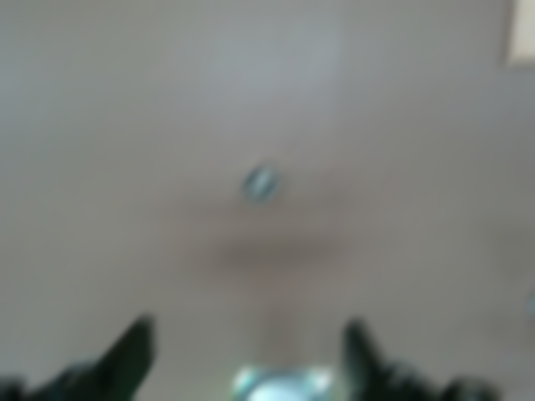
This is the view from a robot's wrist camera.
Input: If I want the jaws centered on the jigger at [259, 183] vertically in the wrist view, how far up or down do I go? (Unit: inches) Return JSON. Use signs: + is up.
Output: {"up_in": 2.5}
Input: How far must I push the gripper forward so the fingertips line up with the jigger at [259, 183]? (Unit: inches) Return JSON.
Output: {"value_in": 15.4}
